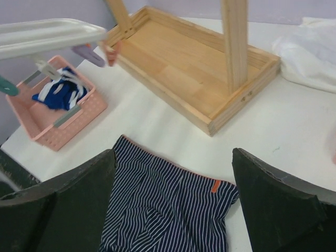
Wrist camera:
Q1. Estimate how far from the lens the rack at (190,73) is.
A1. 64 cm

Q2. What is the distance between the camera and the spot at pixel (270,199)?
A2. 9 cm

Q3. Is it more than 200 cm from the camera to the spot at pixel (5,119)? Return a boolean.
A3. false

